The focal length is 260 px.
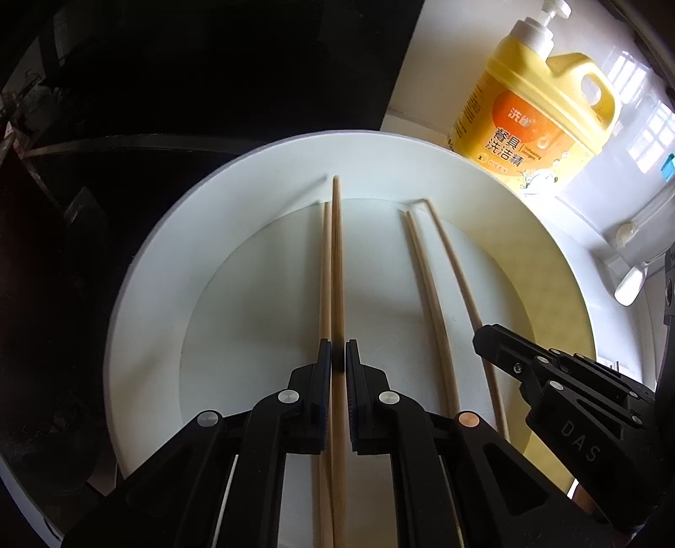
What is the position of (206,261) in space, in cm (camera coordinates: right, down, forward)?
(-7.6, -1.2, 13.5)

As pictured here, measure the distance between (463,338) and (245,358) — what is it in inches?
5.47

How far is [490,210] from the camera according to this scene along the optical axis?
0.556ft

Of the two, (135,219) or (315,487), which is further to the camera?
(135,219)

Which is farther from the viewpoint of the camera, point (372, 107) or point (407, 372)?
point (372, 107)

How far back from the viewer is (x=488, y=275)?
0.185 metres

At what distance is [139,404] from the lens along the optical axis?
0.078m

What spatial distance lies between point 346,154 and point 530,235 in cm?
14.9

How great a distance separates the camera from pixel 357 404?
7.8 cm

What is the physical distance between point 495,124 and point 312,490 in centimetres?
27.8

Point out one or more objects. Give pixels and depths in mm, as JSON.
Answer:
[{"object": "round white plate", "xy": [148, 261], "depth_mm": 91}]

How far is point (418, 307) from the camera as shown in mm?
162

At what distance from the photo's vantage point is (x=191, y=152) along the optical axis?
218 millimetres

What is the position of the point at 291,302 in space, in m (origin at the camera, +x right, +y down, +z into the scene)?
(-0.027, 0.012, 0.150)

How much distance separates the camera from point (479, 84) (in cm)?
14.2

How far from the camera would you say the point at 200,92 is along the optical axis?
16.8 centimetres

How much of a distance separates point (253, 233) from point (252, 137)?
0.126m

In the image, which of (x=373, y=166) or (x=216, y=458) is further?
(x=373, y=166)
